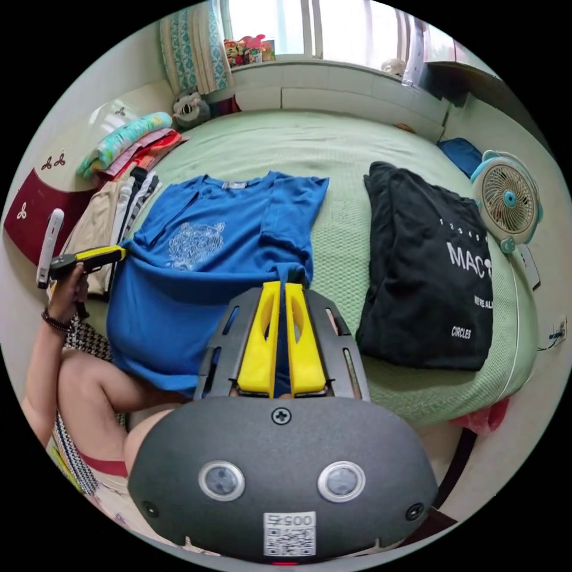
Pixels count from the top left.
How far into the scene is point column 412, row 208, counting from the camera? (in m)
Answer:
Approximately 0.202 meters.
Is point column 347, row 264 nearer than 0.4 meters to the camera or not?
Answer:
yes
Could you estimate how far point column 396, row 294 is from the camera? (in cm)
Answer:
I'd say 18.1 centimeters.
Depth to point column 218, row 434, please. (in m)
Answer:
0.038 meters.
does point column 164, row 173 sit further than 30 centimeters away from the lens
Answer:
yes
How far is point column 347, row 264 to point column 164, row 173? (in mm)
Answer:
Around 758 millimeters.
